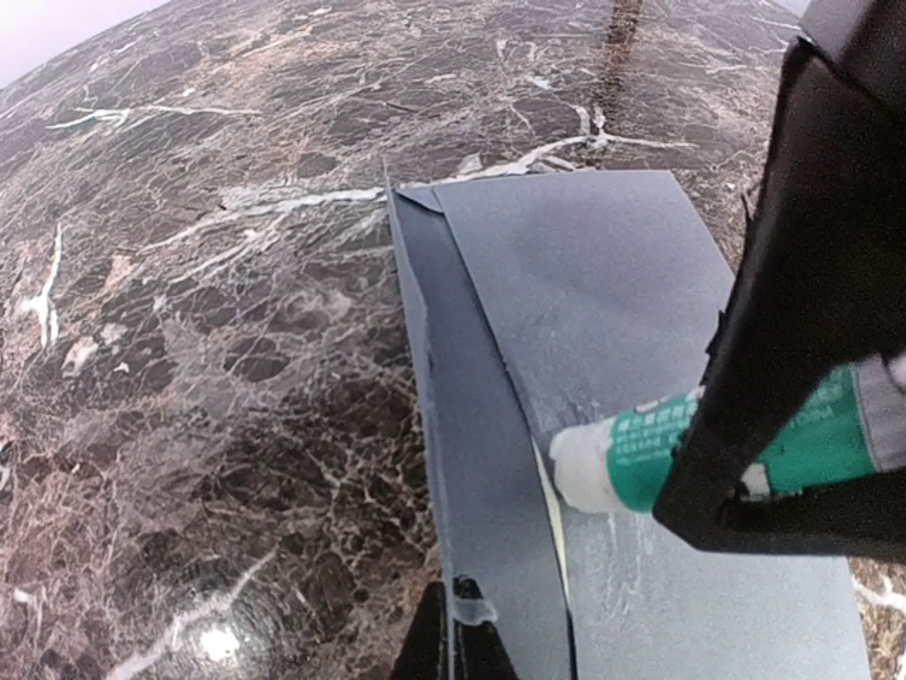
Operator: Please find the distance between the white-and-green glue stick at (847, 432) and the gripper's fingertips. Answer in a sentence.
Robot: The white-and-green glue stick at (847, 432) sits 8.0 cm from the gripper's fingertips.
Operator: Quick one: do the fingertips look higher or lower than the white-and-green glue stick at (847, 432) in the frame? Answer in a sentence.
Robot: In the frame, the fingertips appear lower than the white-and-green glue stick at (847, 432).
